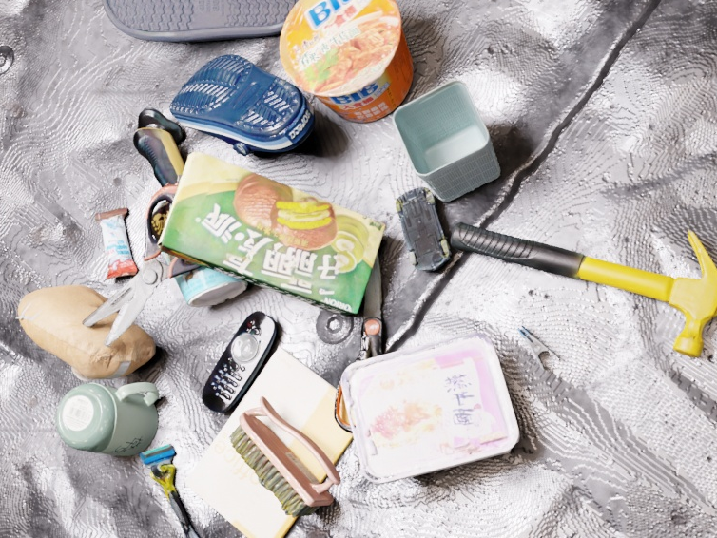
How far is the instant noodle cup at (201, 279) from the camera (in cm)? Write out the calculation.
Opposite edges: (150, 205), (236, 296)
True span across the view ≈ 15.5 cm
Span in pixels = √((236 − 150)² + (296 − 205)²) = 125 px
Focal length ≈ 870 px
Depth = focal length × true span / span in pixels = 870 × 15.5 / 125 = 107.9 cm
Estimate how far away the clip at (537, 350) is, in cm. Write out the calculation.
Opposite edges: (517, 330), (550, 363)
True span across the view ≈ 5.2 cm
Span in pixels = √((550 − 517)² + (363 − 330)²) = 47 px
Depth = focal length × true span / span in pixels = 870 × 5.2 / 47 = 96.3 cm
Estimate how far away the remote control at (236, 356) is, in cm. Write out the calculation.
Opposite edges: (271, 317), (209, 409)
True span across the view ≈ 13.7 cm
Span in pixels = √((271 − 209)² + (409 − 317)²) = 111 px
Depth = focal length × true span / span in pixels = 870 × 13.7 / 111 = 107.4 cm
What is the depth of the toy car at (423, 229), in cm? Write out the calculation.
Opposite edges: (412, 189), (436, 271)
True span across the view ≈ 10.1 cm
Span in pixels = √((436 − 412)² + (271 − 189)²) = 85 px
Depth = focal length × true span / span in pixels = 870 × 10.1 / 85 = 103.4 cm
